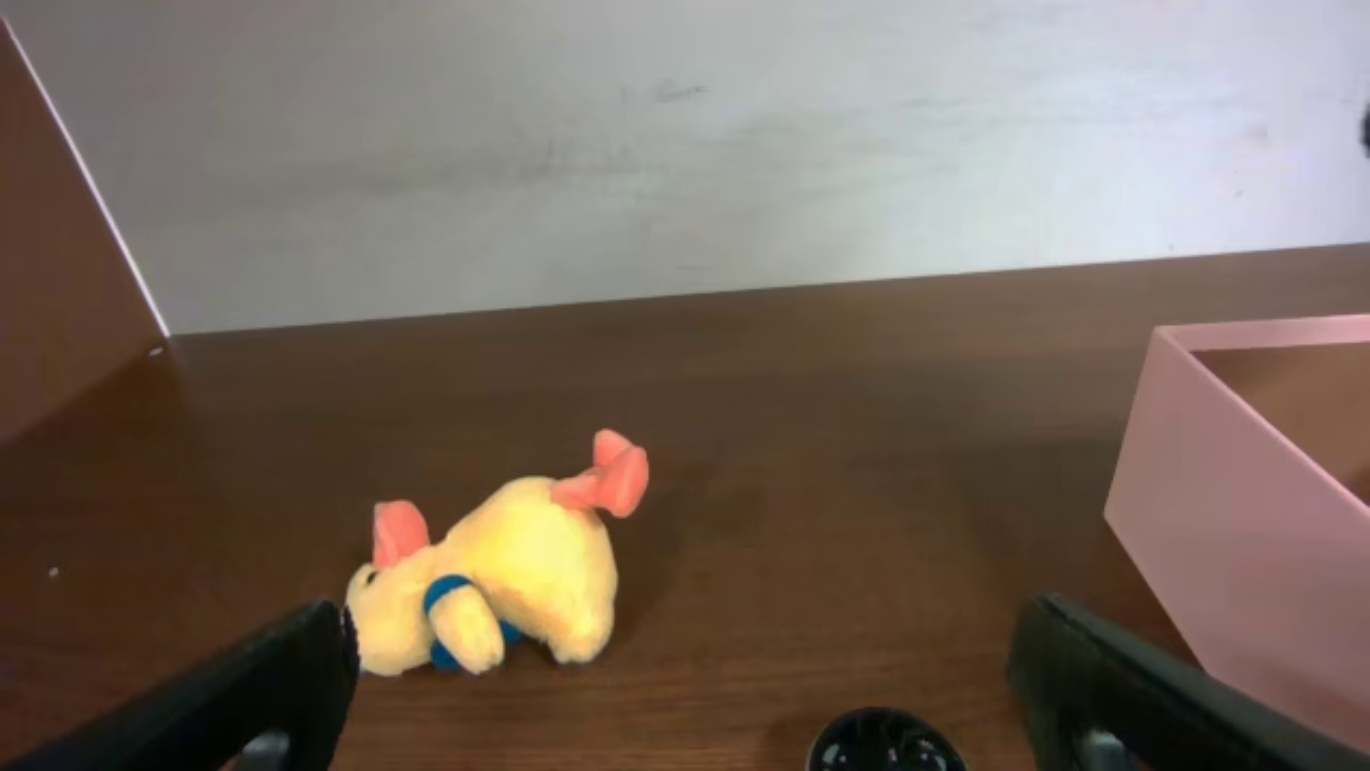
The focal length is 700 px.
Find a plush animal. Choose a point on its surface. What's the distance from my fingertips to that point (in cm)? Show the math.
Where the fingertips would meet: pixel (681, 633), depth ~ 9.5 cm
Plush animal: pixel (516, 577), depth ~ 28.3 cm
Ahead = object depth - fingertip depth = 28.3 - 9.5 = 18.8 cm
Right of the fingertips ~ -6.9 cm
Down from the fingertips ~ 4.4 cm
Straight-line distance = sqrt(ahead**2 + right**2 + down**2) = sqrt(18.8**2 + (-6.9)**2 + 4.4**2) = 20.5 cm
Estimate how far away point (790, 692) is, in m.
0.27
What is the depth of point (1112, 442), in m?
0.39
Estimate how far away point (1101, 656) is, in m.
0.07
